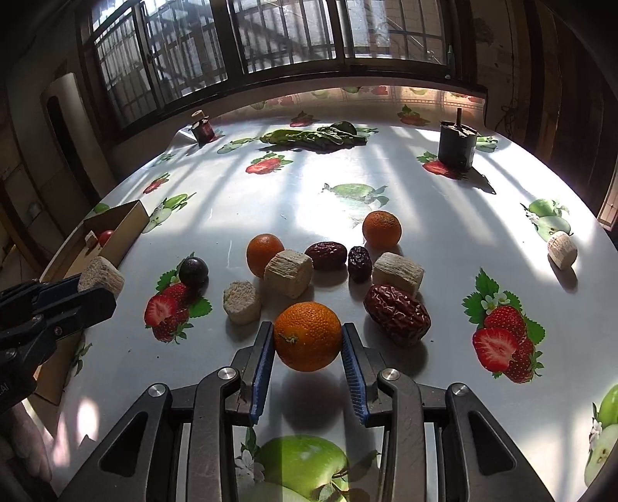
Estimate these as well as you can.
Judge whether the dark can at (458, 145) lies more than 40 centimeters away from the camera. No
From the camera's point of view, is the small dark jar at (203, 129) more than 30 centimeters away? Yes
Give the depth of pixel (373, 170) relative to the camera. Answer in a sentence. The z-distance from the camera to pixel (373, 170) is 28.4 centimeters.
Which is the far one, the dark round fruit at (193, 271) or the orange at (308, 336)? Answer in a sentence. Comparing how far the dark round fruit at (193, 271) and the orange at (308, 336) are from the camera, the farther is the dark round fruit.
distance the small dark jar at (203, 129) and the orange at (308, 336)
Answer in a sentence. The direct distance between the small dark jar at (203, 129) and the orange at (308, 336) works out to 67.0 centimeters.
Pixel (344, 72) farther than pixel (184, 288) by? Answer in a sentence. The depth gap between pixel (184, 288) and the farther pixel (344, 72) is 67.0 centimeters.
